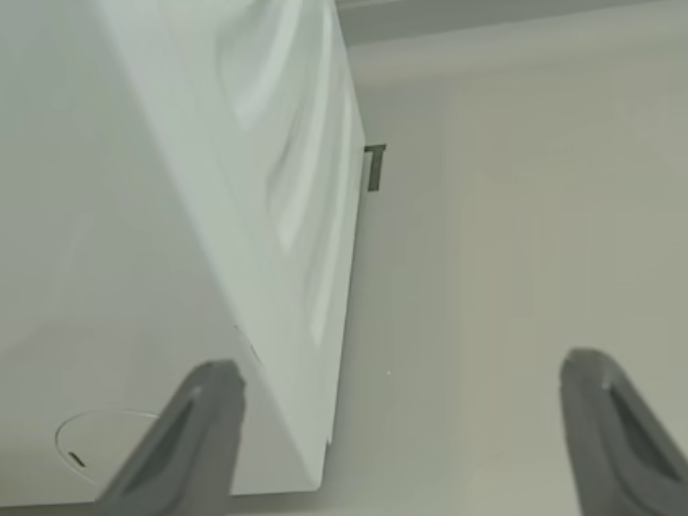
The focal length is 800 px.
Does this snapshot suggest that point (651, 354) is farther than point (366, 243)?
No

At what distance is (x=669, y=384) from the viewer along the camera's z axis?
569 mm

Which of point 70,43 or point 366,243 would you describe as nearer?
point 70,43

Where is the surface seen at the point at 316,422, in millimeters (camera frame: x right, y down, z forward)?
(-17, 108, 533)

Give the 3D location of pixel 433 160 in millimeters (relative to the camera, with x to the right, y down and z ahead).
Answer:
(91, -97, 819)

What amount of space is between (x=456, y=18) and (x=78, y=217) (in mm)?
742

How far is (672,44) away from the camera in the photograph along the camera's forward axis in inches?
34.66

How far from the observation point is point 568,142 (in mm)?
796

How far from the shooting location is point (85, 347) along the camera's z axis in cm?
45.0

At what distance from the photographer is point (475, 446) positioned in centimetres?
56.8

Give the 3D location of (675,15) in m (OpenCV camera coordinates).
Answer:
(0.387, -0.282, 0.925)

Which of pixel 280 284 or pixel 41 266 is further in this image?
pixel 280 284

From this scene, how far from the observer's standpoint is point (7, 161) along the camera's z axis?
363 millimetres

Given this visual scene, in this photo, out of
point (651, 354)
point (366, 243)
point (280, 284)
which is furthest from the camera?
point (366, 243)

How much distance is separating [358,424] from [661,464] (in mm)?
526

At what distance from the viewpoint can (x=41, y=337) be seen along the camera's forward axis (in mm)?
447

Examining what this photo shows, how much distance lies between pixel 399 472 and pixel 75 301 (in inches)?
10.24

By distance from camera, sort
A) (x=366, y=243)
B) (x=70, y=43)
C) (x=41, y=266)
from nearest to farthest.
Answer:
(x=70, y=43), (x=41, y=266), (x=366, y=243)

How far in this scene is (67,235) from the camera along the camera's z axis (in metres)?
0.390

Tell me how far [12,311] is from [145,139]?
5.73 inches

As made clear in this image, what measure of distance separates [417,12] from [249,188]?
68.3cm

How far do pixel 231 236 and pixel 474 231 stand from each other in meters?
0.360

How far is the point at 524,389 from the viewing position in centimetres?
59.3
